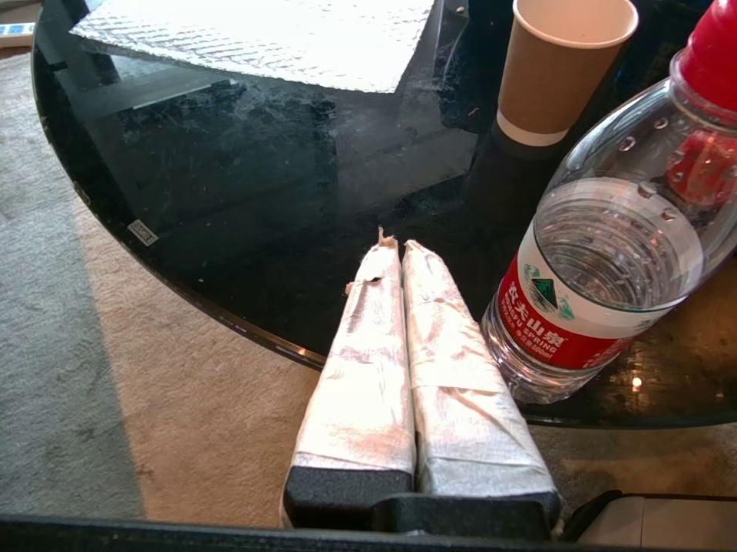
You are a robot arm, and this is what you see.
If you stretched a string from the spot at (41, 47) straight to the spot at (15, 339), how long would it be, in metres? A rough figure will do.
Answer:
They're about 0.52 m apart.
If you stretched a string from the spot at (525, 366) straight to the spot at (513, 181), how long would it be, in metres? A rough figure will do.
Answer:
They're about 0.18 m apart.
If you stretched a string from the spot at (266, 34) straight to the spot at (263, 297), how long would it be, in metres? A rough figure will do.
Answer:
They're about 0.28 m apart.
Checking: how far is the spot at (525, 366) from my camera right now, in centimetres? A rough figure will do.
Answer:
Close to 24 cm.
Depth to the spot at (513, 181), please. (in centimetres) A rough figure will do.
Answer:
Approximately 38 cm.
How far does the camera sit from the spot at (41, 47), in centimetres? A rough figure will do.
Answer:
That's 45 cm.
